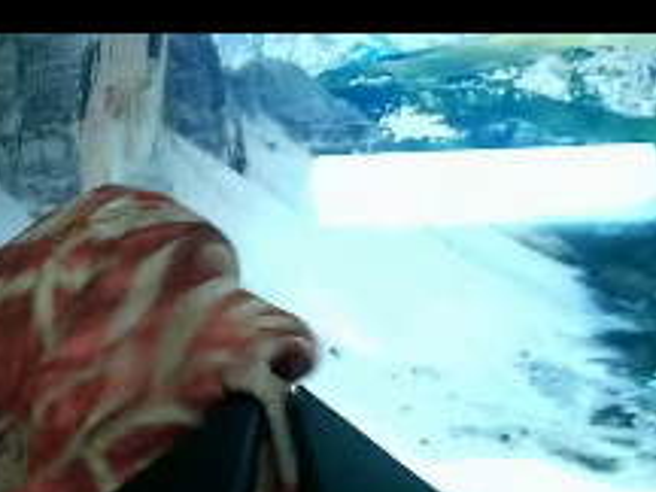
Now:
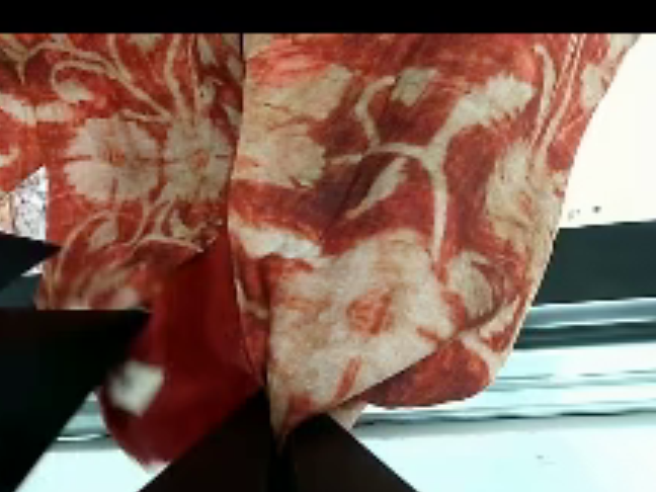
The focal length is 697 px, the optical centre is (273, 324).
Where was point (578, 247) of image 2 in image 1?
out of view
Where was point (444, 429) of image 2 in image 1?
out of view
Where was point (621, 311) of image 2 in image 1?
out of view
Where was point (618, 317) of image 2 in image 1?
out of view
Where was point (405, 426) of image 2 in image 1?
out of view
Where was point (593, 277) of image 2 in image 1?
out of view
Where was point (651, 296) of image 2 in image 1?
out of view
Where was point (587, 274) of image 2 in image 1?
out of view
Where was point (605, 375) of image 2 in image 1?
out of view
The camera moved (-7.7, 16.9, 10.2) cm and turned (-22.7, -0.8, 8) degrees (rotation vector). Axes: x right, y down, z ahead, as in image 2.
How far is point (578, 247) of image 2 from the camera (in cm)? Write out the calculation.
Same point in image 1: out of view, so can't triangulate
Depth by eye ≈ 36.5 cm
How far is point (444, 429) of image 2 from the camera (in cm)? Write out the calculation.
Same point in image 1: out of view, so can't triangulate
Depth by eye ≈ 40.0 cm
